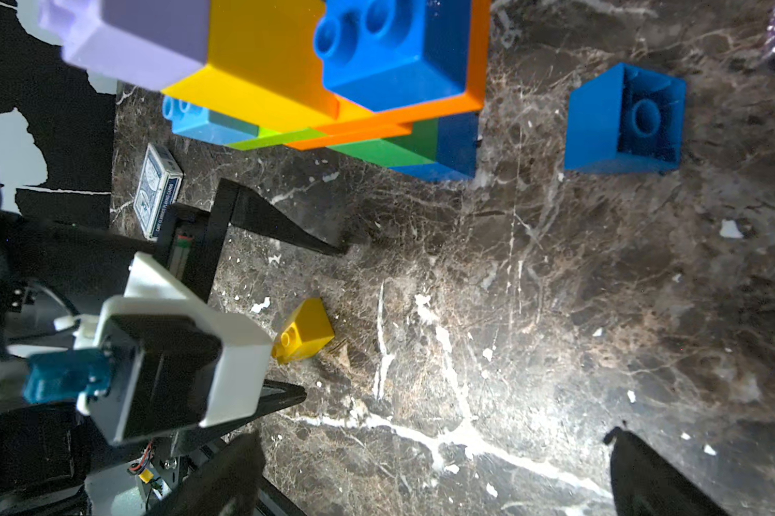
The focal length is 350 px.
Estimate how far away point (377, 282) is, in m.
0.233
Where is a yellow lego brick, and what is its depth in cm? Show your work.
Pixel: (306, 334)
Edges: (288, 318), (318, 352)
Span in the image = √((318 − 288)² + (352 − 318)²) = 45 px
Actual span ≈ 3.2 cm
Distance = focal length × actual span / span in the image = 350 × 3.2 / 45 = 24.9 cm
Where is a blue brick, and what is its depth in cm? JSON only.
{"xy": [392, 34], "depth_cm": 7.1}
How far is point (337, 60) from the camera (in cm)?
8.1
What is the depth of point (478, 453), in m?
0.189
